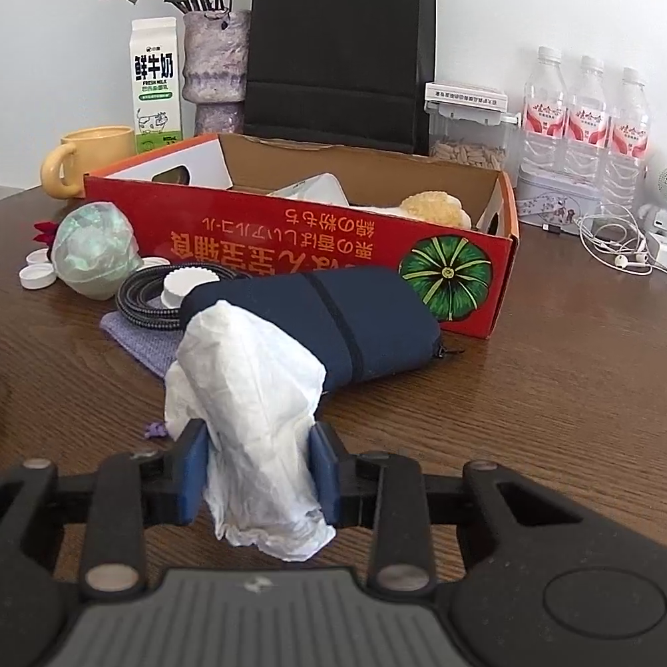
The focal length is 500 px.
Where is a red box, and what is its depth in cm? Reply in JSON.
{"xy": [194, 200], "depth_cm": 34.0}
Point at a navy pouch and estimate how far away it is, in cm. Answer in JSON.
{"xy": [364, 323], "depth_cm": 25.0}
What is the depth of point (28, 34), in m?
0.989
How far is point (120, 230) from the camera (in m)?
0.316
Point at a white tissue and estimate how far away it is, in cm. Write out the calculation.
Position in the image: (238, 374)
Endpoints: (239, 308), (254, 544)
Apparent size = sqrt((254 - 239)**2 + (544 - 308)**2) = 236 px
True size ~ 6.4 cm
Depth = focal length * true size / apparent size = 500 * 6.4 / 236 = 13.6 cm
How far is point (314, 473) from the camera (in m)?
0.119
